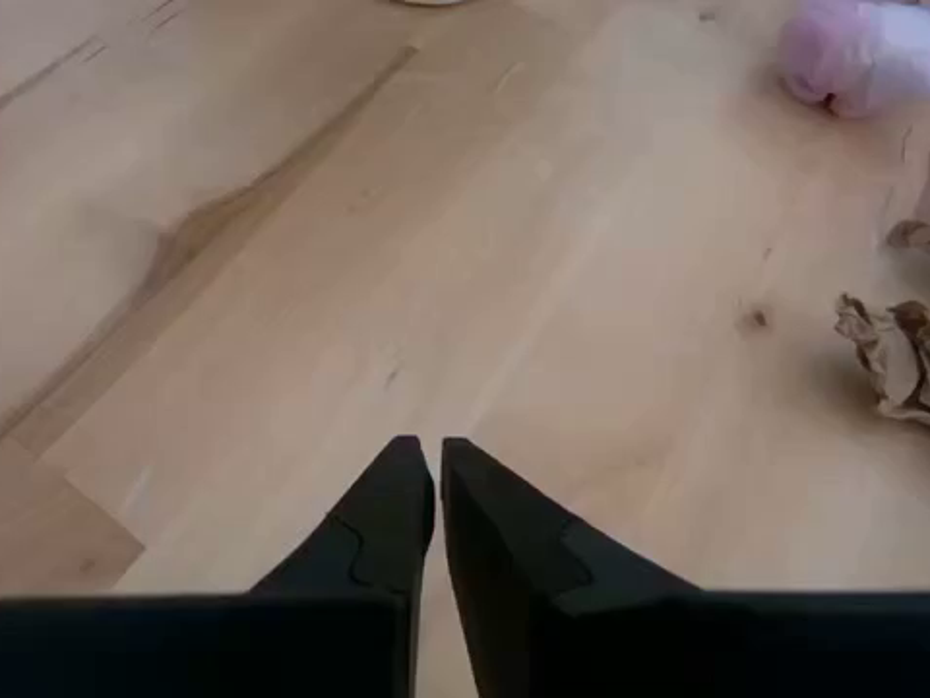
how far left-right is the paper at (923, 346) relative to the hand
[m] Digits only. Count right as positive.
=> 0.128
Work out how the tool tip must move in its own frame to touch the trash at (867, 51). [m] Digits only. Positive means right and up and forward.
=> [0.146, 0.079, 0.125]
